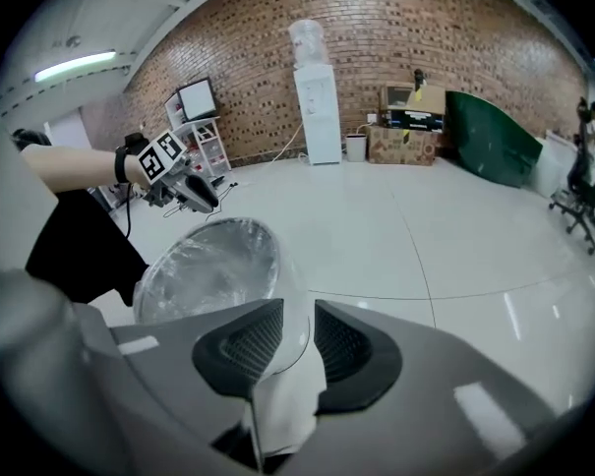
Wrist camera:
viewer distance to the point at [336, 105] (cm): 89.3
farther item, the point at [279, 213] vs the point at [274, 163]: point at [274, 163]
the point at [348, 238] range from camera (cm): 58.0
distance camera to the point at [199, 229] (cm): 26.0
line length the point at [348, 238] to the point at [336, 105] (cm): 109.3
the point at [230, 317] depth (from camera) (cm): 7.5
